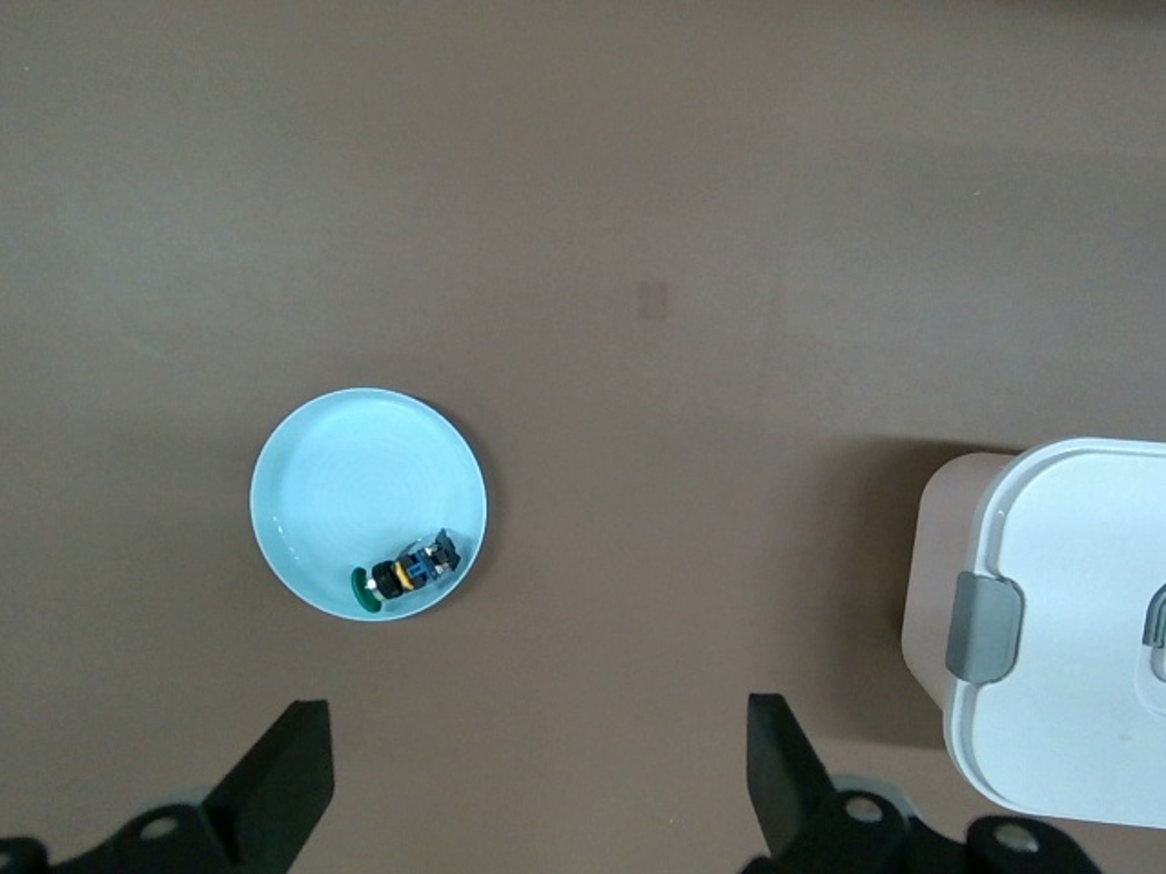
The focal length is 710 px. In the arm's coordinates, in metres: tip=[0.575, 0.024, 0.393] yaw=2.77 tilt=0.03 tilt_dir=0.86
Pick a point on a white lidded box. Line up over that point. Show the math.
White lidded box: at (1073, 638)
Where the gripper would land: (580, 466)
Gap right in the picture ≈ 0.297 m
Gap up in the picture ≈ -0.087 m
Picture right, in the arm's axes = (cos(yaw), sin(yaw)) = (cos(2.77), sin(2.77)) = (-0.932, 0.363)
Picture up, in the arm's axes = (-sin(yaw), cos(yaw)) = (-0.363, -0.932)
Move = gap right × picture right + gap up × picture up = 0.297 × (-0.932, 0.363) + (-0.087) × (-0.363, -0.932) = (-0.245, 0.189) m
Target = tip + move = (0.575, 0.024) + (-0.245, 0.189) = (0.330, 0.213) m
Length of the move = √((-0.245)² + 0.189²) = 0.309 m
Lined up before moving (within 0.02 m)? 0.309 ≥ 0.02, so no
